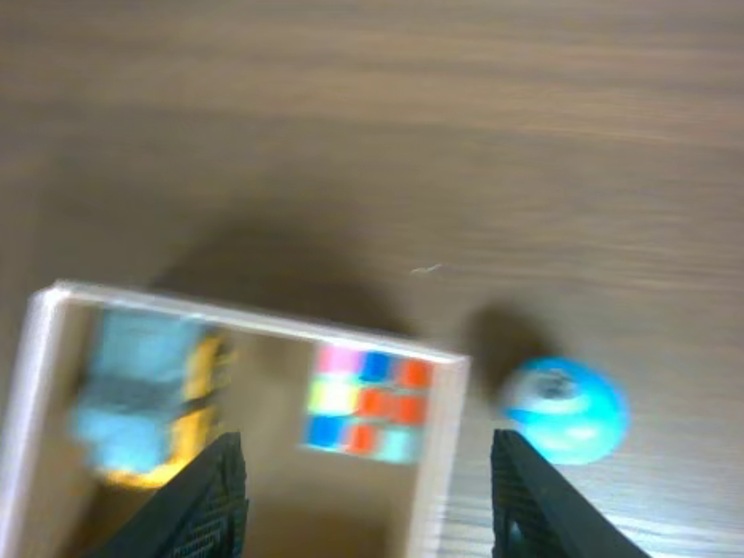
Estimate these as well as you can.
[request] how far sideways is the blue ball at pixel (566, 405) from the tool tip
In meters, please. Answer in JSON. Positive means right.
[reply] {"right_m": 0.110}
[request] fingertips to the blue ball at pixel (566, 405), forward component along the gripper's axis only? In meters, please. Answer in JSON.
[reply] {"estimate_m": 0.145}
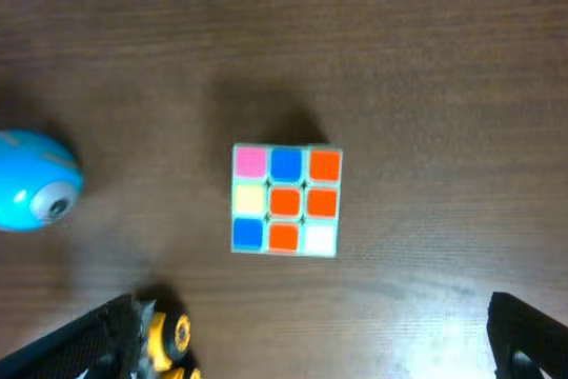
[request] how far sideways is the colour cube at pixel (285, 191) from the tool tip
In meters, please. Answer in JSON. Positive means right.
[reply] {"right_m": -0.010}
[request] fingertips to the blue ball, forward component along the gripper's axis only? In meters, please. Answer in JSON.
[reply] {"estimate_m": 0.099}
